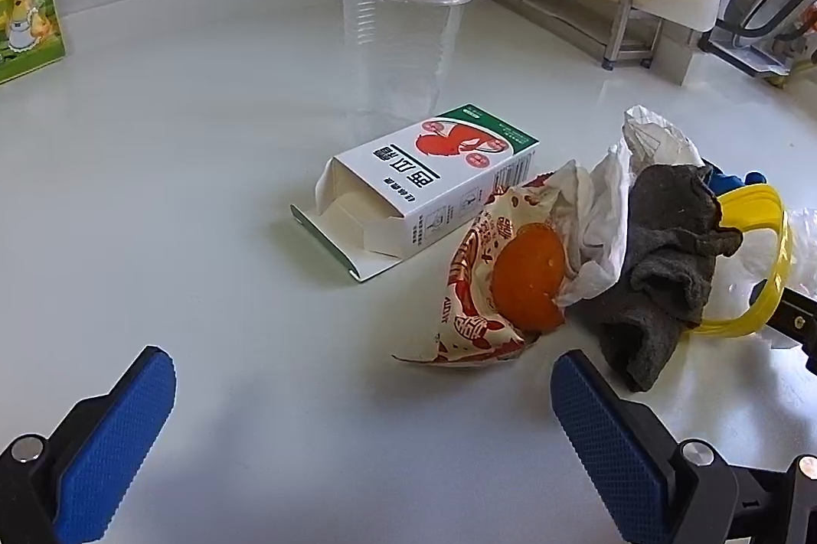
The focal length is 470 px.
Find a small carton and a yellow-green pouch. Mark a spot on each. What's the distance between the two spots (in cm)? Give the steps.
Small carton: pixel (400, 190), depth ≈ 20.0 cm
Yellow-green pouch: pixel (25, 38), depth ≈ 33.3 cm
Gap across the image ≈ 37.0 cm
Depth gap = 33.3 − 20.0 = 13.3 cm
Distance = √(gap across the image² + depth gap²) = √(37.0² + 13.3²) = 39.3 cm
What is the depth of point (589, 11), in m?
0.426
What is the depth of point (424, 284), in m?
0.196
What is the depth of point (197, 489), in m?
0.127
